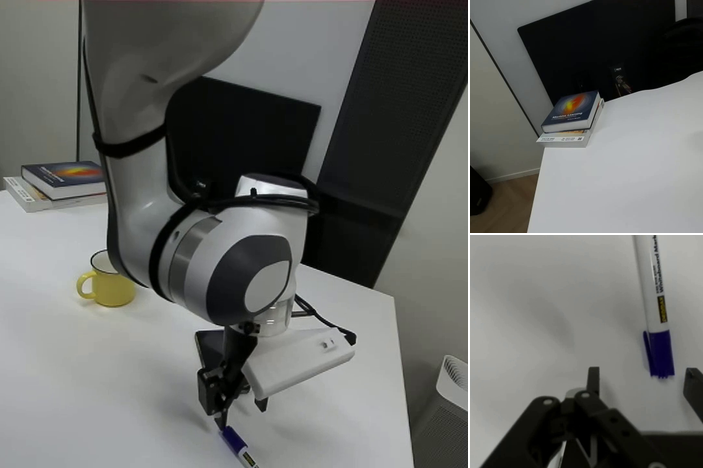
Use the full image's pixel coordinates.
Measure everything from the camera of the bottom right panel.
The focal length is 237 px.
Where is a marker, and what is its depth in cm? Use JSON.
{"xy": [653, 286], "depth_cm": 18.3}
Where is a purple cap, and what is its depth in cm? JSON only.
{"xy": [663, 355], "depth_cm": 18.9}
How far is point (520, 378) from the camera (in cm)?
21.0
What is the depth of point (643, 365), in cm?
20.0
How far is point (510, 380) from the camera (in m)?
0.212
